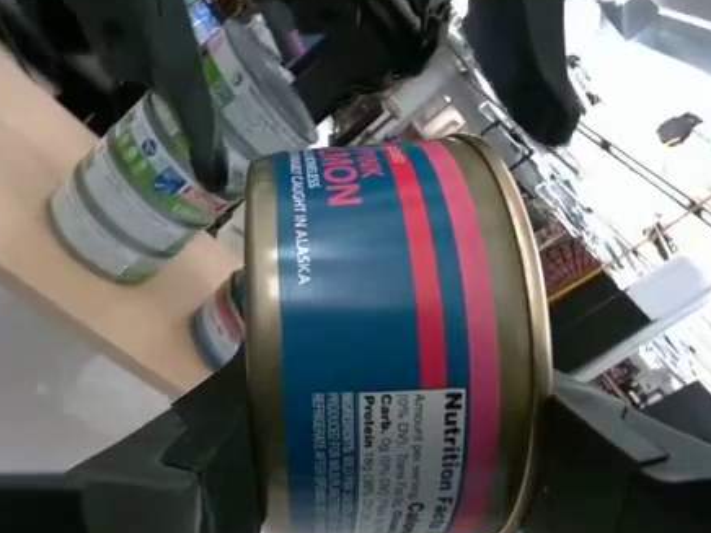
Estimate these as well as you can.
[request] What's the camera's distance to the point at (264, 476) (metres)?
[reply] 0.083 metres
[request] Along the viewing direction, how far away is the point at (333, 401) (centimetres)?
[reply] 7.9 centimetres
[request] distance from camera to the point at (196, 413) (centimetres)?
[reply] 7.1 centimetres
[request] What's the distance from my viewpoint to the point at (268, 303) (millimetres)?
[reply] 80 millimetres
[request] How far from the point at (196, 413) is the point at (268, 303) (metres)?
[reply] 0.019 metres
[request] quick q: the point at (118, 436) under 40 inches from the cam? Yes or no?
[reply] yes
